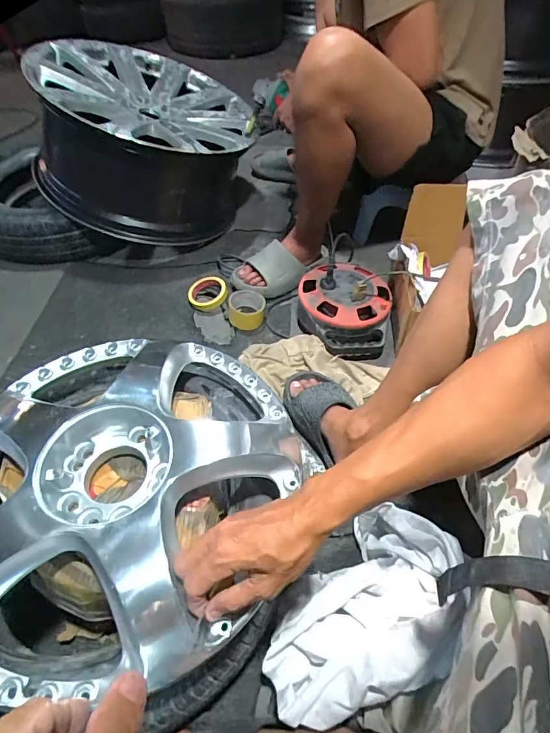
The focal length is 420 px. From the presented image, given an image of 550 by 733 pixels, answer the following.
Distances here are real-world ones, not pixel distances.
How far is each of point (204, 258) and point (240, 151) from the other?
0.281 meters

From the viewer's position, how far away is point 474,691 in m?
0.234

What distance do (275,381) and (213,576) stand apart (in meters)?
0.506

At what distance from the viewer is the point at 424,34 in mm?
759

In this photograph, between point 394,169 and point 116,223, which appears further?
point 116,223

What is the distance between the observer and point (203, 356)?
632 millimetres

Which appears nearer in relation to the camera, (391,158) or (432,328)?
(432,328)

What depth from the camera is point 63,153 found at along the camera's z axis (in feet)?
3.176

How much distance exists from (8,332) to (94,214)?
1.146ft

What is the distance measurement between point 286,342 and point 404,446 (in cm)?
56.3

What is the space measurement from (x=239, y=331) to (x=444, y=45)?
686 millimetres

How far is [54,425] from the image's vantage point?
0.499 meters

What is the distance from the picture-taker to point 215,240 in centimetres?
119.0

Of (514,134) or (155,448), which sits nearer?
(155,448)

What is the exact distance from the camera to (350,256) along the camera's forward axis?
113.8cm

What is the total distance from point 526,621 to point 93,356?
1.952 ft

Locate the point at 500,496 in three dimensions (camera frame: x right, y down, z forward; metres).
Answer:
(0.188, 0.108, 0.351)

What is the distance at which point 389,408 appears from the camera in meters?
0.604

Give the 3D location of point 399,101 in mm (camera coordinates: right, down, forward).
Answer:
(221, -471, 749)

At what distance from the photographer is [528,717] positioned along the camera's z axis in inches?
8.16

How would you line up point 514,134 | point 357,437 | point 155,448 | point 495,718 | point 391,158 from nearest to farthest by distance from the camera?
point 495,718, point 155,448, point 357,437, point 391,158, point 514,134

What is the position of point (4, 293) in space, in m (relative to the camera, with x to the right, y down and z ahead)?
(-0.679, -0.184, 1.059)

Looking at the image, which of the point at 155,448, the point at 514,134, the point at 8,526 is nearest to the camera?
the point at 8,526
